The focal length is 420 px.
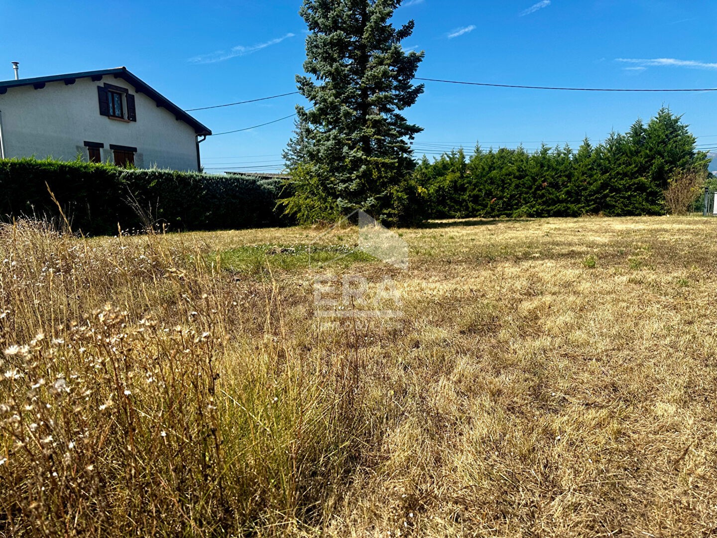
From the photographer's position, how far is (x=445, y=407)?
220 centimetres

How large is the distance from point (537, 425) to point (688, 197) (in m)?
20.7

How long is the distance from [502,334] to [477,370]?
0.75m

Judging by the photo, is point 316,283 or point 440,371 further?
point 316,283

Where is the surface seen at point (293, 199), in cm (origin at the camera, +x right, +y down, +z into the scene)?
(-229, -243, 1456)

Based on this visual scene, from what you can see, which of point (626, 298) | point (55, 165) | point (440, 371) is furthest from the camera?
point (55, 165)

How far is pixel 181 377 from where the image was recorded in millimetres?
1329

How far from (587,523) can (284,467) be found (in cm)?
108

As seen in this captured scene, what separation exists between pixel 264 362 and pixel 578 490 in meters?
1.41

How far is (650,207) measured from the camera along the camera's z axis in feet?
60.8

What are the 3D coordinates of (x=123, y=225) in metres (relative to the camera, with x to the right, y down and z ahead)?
(-7.14, -1.31, 12.66)

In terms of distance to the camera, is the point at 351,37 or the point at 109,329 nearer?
the point at 109,329

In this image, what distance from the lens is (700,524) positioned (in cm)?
142

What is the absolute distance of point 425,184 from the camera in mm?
16172

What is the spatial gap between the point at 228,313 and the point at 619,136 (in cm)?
2877

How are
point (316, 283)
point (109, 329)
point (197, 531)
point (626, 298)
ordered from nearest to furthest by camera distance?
point (197, 531)
point (109, 329)
point (626, 298)
point (316, 283)

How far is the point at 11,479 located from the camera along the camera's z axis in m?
1.23

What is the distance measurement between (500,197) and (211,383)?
19859 millimetres

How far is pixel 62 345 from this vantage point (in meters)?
1.63

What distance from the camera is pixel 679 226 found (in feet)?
39.9

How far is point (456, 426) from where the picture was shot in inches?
80.0

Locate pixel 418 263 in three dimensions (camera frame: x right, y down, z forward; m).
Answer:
(0.96, -0.09, 6.61)

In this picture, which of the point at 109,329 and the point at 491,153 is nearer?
the point at 109,329
